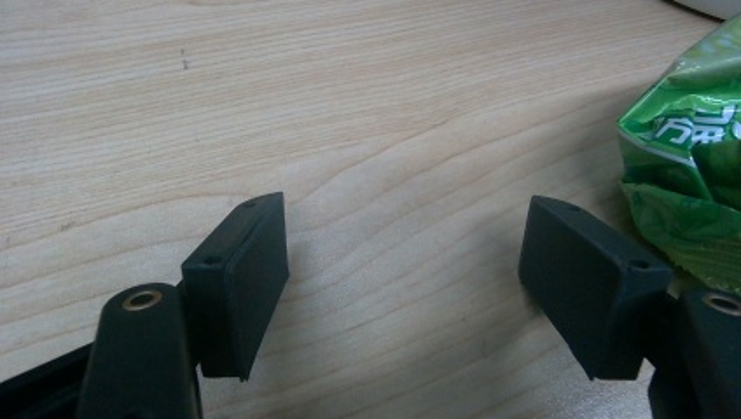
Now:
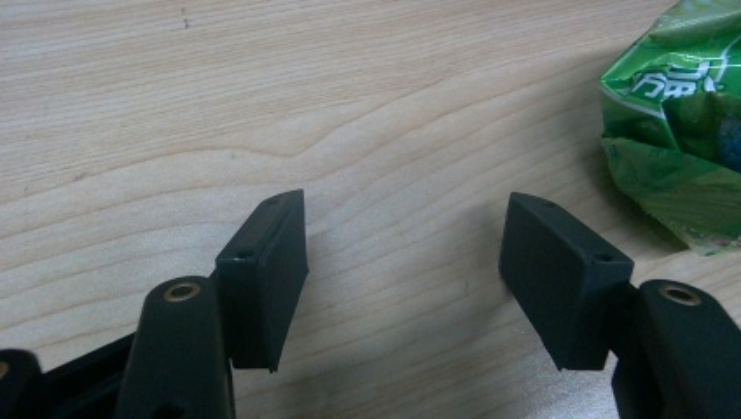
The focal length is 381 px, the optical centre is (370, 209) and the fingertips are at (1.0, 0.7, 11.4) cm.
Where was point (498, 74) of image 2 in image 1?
[507, 113]
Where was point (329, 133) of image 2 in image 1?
[332, 178]
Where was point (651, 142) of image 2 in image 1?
[679, 190]
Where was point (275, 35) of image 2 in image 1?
[276, 76]
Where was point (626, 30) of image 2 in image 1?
[633, 68]
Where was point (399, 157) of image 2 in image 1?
[406, 203]
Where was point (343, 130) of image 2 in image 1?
[347, 174]
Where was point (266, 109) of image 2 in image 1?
[266, 152]
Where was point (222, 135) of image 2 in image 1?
[220, 180]
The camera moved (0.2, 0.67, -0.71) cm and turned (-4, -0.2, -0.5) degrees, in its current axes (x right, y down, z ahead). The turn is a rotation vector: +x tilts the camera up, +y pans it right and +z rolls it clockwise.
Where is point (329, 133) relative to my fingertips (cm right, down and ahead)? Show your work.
Same point in image 1: (332, 178)
Lens distortion: small
Without the rotation = (332, 178) rotated by (4, 0.2, 0.5) degrees = (333, 151)
Disparity in y = 151 - 133 = 18 px
Pixels from centre = 151 - 209 = -58 px
Depth = (focal length * move down - pixels from centre * move ahead) / disparity = (381 * 0.67 - (-58) * (-0.71)) / 18 = (255.27 - 41.18) / 18 = 214.09 / 18 = 11.9 cm
Right of the camera = (x - centre x) * depth / focal length = (329 - 370) * 11.9 / 381 = -1.3 cm
Down from the camera = (y - centre y) * depth / focal length = (133 - 209) * 11.9 / 381 = -2.4 cm
Offset = (right, down, depth) - fingertips = (-1.3, -2.4, 11.9) - (1.0, 0.7, 11.4) = (-2.3, -3.1, 0.5) cm
Between the fingers? no
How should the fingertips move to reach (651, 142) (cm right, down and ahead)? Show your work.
Same point in image 1: (679, 190)
Lens distortion: small
Without the rotation = (679, 190) rotated by (4, 0.2, 0.5) degrees = (683, 166)
Disparity in x = 683 - 651 = 32 px
Pixels from centre = 683 - 370 = 313 px
Depth = (focal length * move right - pixels from centre * move ahead) / disparity = (381 * 0.2 - 313 * (-0.71)) / 32 = (76.2 - (-222.23)) / 32 = 298.43 / 32 = 9.3 cm
Right of the camera = (x - centre x) * depth / focal length = (651 - 370) * 9.3 / 381 = 6.9 cm
Down from the camera = (y - centre y) * depth / focal length = (142 - 209) * 9.3 / 381 = -1.6 cm
Offset = (right, down, depth) - fingertips = (6.9, -1.6, 9.3) - (1.0, 0.7, 11.4) = (5.9, -2.3, -2.1) cm
Between the fingers? no
